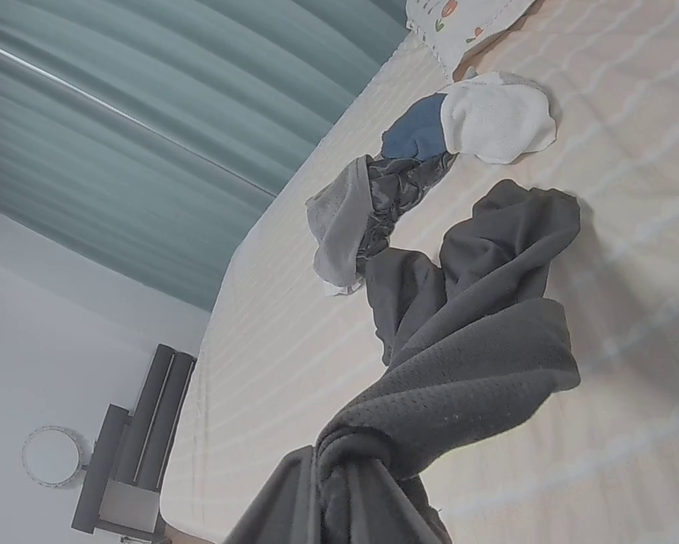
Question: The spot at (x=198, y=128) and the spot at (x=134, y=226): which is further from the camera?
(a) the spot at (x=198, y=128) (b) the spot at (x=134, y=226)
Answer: b

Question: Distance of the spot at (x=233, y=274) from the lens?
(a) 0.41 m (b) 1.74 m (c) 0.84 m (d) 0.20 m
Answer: b

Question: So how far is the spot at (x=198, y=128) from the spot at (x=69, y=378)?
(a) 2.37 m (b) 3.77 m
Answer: a

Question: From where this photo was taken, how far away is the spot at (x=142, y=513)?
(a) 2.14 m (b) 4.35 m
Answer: a

